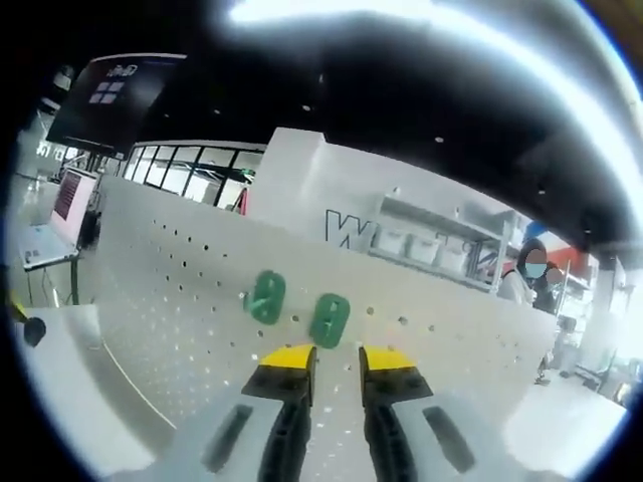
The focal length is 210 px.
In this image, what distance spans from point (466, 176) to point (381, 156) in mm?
1204

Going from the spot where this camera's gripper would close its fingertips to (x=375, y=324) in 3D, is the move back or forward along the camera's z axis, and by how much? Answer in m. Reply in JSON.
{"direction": "forward", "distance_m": 0.022}

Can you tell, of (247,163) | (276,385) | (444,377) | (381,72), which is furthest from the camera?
(247,163)

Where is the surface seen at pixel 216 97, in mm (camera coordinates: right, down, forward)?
(-1678, -2128, 2147)

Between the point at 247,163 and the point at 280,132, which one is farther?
the point at 247,163

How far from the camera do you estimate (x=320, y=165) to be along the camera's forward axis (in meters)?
2.73

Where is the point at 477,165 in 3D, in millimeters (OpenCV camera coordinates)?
(1786, -1006, 2058)

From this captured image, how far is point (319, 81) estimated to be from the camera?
1724 millimetres

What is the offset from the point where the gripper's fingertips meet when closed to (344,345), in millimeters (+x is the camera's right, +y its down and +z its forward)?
(-3, 22, 24)

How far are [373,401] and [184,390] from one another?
262 millimetres

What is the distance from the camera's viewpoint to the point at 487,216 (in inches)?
91.32

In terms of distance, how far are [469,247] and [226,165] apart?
4.35m

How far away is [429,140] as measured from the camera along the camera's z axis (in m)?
2.06

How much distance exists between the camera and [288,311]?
0.16m

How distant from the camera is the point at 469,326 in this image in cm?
14.0

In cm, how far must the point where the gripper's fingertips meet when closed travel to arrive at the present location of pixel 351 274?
4.4

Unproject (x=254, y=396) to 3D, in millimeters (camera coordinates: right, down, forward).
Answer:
(-26, 50, 55)

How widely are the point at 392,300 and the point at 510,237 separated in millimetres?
2674

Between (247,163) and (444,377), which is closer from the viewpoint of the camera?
(444,377)

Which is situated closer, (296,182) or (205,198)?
(296,182)

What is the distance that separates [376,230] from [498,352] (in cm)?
196.1

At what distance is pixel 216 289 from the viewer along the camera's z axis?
16.8 cm

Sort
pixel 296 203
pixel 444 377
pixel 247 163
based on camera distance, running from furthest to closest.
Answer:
pixel 247 163 > pixel 296 203 > pixel 444 377

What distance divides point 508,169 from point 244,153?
4.25 metres

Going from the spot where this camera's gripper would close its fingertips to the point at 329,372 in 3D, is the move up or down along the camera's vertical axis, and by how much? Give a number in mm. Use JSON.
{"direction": "down", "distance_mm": 47}

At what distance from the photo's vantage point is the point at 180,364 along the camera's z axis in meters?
0.17

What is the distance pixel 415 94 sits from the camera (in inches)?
60.86
